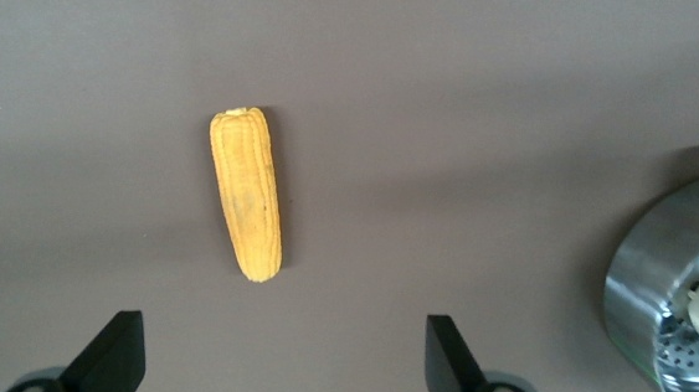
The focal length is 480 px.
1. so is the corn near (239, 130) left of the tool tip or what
Yes
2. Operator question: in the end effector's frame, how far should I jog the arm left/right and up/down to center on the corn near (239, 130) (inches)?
Left by 2.1 in, then up by 1.9 in
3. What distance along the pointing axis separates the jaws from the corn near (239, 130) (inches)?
9.3 in
